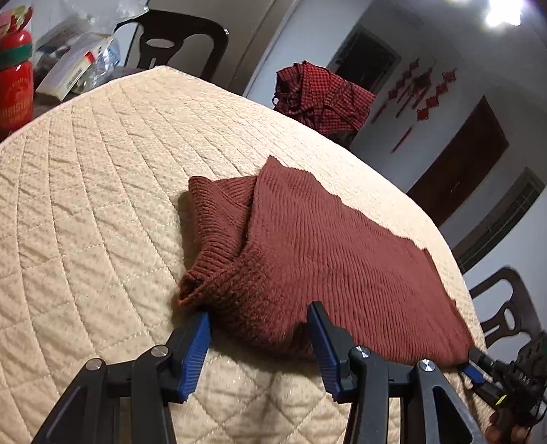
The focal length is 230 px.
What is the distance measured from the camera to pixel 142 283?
105 millimetres

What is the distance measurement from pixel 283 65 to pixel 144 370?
1.921 metres

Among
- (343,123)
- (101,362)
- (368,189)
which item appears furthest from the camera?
(343,123)

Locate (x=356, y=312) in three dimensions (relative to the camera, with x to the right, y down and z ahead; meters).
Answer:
(0.057, 0.060, 0.144)

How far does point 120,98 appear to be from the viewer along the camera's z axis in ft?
0.773

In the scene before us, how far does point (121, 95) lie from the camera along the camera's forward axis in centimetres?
24.4

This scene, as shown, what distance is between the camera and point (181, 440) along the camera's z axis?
0.060 meters

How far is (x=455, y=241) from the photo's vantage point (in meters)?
2.093

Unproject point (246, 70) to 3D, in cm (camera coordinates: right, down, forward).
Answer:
(-10.2, -65.1, 85.2)

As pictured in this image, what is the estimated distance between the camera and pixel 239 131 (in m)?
0.312

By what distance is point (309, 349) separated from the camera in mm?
113

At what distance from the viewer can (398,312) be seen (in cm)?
16.3

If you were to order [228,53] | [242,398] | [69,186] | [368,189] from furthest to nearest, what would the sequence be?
[228,53] → [368,189] → [69,186] → [242,398]

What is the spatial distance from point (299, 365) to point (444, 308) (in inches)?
9.47

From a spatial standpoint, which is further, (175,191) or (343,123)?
(343,123)

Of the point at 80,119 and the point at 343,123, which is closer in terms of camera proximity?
the point at 80,119

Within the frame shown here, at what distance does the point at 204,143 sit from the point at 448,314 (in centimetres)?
36.5

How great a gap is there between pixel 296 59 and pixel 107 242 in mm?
1933

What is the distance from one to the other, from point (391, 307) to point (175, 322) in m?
0.156

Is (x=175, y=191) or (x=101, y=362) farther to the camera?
(x=175, y=191)

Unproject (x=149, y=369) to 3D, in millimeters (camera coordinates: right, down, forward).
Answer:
(-40, 48, 58)

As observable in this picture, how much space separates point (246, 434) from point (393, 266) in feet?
0.684

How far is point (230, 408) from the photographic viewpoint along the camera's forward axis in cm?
8.2
